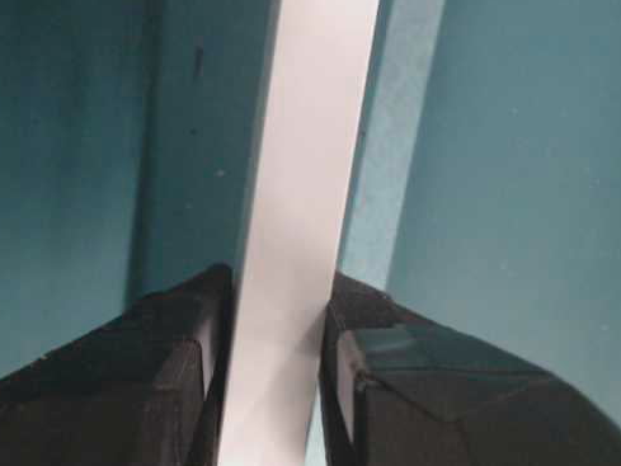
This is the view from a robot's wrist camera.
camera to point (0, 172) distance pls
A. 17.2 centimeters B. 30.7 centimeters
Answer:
A
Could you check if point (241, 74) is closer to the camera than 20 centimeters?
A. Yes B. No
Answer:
A
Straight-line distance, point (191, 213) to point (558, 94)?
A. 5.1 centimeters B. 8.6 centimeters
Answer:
B
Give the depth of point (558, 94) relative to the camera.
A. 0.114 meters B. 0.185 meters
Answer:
B
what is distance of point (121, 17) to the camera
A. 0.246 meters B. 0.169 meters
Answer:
B
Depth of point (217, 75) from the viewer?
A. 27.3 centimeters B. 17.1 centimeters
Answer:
B
